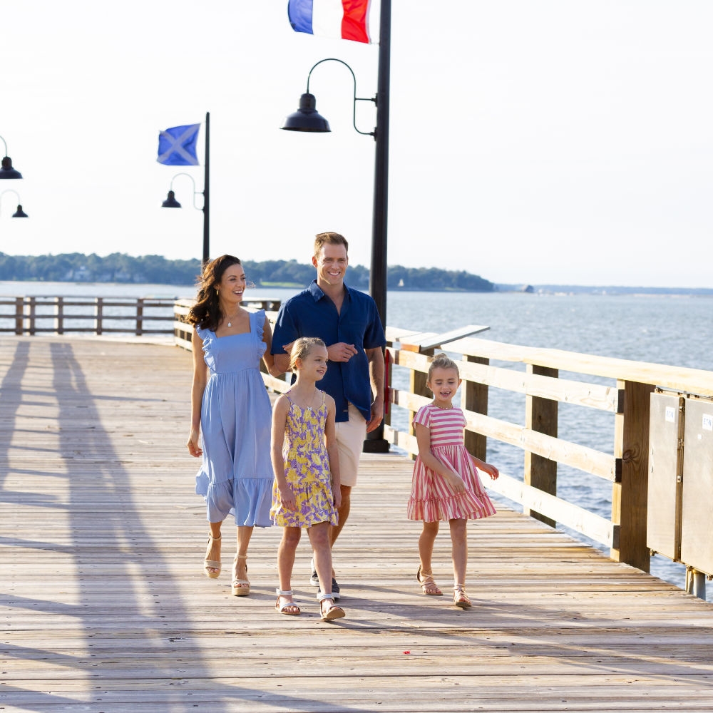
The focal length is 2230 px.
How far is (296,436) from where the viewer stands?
9.24 m

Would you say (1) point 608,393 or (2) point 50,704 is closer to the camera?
(2) point 50,704

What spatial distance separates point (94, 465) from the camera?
1741cm

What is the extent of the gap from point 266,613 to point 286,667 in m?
1.47

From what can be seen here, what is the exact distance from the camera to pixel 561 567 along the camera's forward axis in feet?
36.7

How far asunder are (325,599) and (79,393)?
20.8 m

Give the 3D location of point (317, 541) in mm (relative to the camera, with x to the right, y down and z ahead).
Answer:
(-161, 766, 9242)

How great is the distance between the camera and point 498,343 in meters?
15.2

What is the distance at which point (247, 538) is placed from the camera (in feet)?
33.3

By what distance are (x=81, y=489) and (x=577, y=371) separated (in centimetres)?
498

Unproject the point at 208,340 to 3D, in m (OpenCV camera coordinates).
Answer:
(-0.68, -0.07, 10.28)

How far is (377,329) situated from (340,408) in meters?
0.52

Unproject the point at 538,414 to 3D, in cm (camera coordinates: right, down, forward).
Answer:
(110, 35, 1354)

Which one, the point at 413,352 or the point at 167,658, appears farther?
the point at 413,352

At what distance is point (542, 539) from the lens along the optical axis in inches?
497

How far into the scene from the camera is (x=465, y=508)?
975cm

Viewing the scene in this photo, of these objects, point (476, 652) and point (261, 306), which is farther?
point (261, 306)

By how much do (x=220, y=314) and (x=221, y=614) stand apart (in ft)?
5.29

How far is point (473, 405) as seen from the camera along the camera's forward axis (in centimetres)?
1576

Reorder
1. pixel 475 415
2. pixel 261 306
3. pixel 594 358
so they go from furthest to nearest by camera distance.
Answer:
pixel 261 306 → pixel 475 415 → pixel 594 358

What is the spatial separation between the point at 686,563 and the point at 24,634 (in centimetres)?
323

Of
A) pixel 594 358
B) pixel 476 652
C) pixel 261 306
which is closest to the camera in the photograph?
pixel 476 652

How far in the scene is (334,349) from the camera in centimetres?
970
